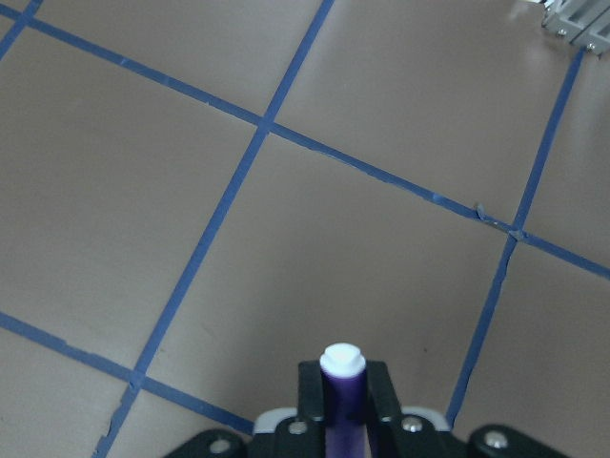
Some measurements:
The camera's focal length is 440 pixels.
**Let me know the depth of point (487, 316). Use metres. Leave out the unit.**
0.375

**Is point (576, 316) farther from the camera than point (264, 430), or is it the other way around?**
point (576, 316)

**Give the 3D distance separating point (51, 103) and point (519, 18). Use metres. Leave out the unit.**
0.449

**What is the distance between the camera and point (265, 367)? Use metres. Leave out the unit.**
0.353

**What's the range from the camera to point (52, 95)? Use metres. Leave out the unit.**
0.384

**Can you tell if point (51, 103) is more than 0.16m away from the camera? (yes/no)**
Yes.

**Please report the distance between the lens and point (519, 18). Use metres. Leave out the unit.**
0.438

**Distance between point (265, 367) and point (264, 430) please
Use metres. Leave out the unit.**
0.249

